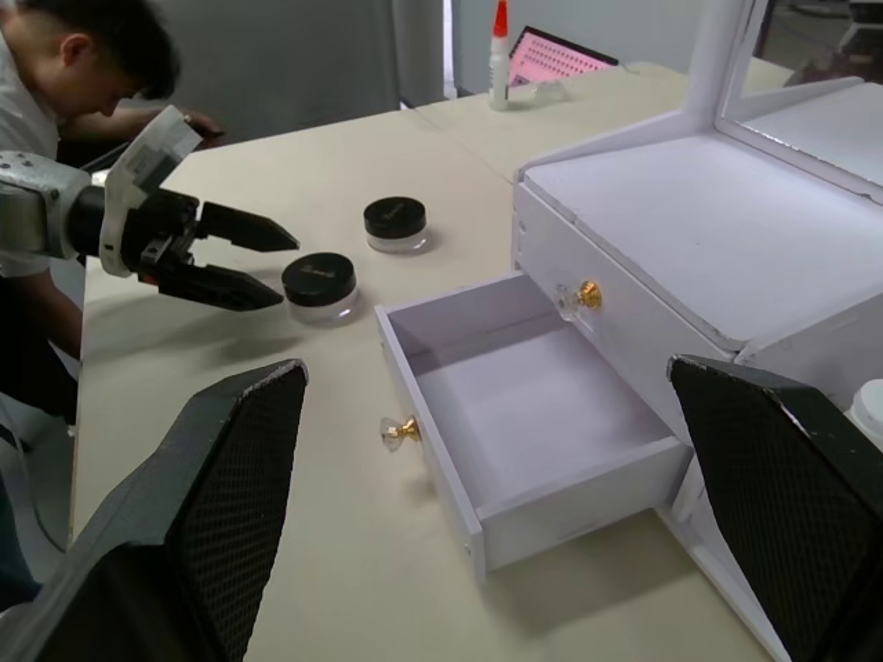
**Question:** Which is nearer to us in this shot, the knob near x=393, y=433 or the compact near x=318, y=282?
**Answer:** The knob

